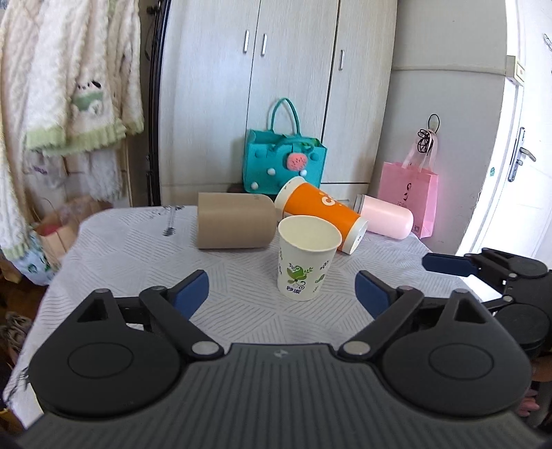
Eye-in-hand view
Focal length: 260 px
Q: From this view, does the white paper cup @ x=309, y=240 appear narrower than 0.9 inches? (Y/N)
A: N
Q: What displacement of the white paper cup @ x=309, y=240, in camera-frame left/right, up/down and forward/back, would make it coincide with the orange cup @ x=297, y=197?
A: 0.2 inches to the left, 2.1 inches up and 4.8 inches forward
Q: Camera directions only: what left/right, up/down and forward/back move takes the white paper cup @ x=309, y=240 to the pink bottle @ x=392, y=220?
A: 6.7 inches to the right, 0.7 inches up and 6.2 inches forward
